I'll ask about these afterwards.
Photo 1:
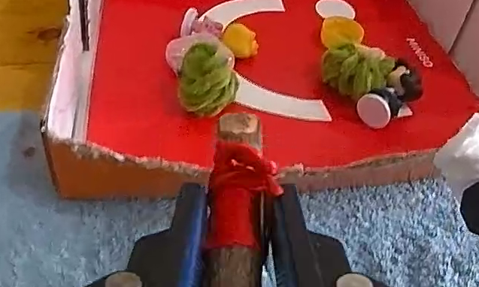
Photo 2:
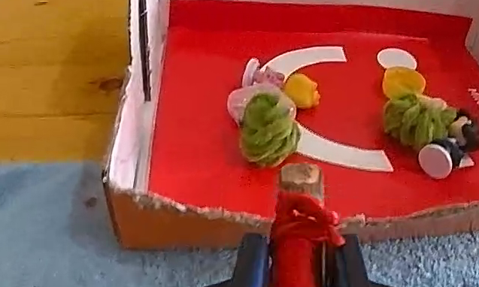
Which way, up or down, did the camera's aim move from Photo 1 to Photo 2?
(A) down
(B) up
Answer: (B)
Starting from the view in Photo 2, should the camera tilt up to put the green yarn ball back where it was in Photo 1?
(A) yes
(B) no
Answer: (B)
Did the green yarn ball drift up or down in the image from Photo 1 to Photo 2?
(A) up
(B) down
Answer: (B)
